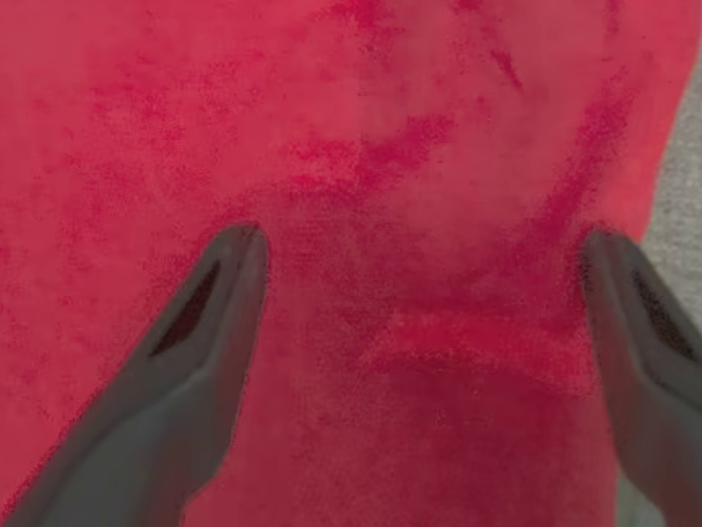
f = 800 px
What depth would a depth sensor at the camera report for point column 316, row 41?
Roughly 12.6 centimeters
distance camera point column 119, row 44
Roughly 13.1 centimeters
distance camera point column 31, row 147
Roughly 13.4 centimeters
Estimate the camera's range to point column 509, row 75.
Roughly 11.9 centimeters
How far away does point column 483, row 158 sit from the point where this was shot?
Roughly 12.0 centimeters
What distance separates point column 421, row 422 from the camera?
Roughly 12.8 centimeters
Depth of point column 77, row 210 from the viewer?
Roughly 13.3 centimeters
